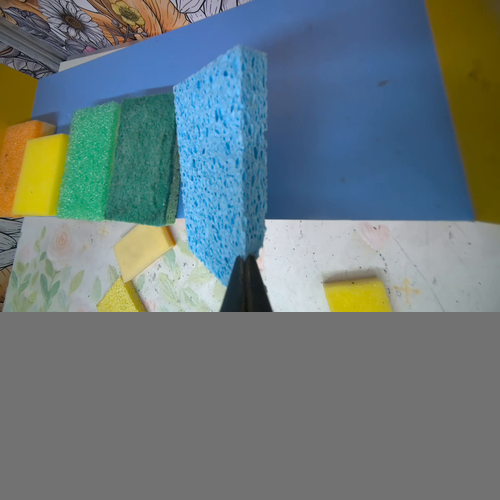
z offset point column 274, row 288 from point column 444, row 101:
5.8 inches
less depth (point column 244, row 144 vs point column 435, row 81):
point column 244, row 144
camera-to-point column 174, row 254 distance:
12.7 inches
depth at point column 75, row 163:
7.4 inches
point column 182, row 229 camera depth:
12.8 inches
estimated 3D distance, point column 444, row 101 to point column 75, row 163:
12.7 inches
